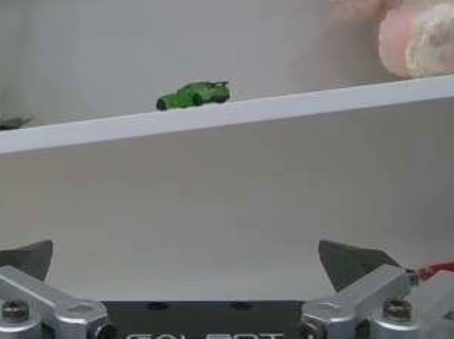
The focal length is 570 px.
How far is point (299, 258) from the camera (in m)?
0.71
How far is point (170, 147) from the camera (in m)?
0.71
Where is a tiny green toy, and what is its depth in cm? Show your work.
Pixel: (193, 94)
Endpoints: (157, 99), (229, 89)
Size in pixels = sqrt((229 - 157)^2 + (99 - 89)^2) = 73 px
Actual size ≈ 7.8 cm
Depth = focal length * actual size / size in pixels = 570 * 7.8 / 73 = 60.9 cm
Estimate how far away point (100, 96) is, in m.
0.71
